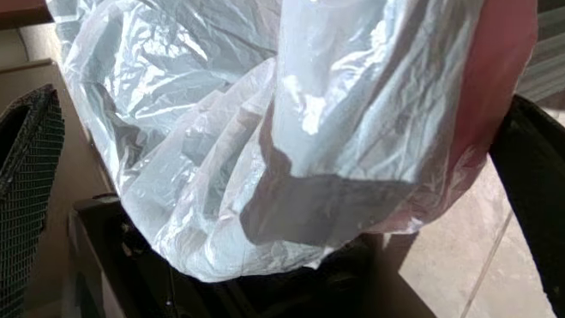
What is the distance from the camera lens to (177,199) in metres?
0.21

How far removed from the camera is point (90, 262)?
1.591 ft

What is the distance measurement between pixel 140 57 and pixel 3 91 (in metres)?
1.20

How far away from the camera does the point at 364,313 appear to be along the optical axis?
1.862ft

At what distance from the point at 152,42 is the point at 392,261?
1.213ft

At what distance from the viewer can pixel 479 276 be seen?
461 millimetres

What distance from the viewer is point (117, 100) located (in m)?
0.24

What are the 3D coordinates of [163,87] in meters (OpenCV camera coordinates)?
(-0.053, -0.031, 0.240)

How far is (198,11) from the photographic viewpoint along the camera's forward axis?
0.799ft

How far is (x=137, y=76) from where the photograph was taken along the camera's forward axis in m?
0.24

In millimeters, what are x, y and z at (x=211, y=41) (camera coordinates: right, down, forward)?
(-32, -52, 241)

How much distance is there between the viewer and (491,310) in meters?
0.46

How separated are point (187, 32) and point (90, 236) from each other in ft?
0.95

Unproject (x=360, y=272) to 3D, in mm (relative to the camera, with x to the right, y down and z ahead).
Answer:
(71, 106, 541)

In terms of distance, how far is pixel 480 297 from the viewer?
1.532 feet
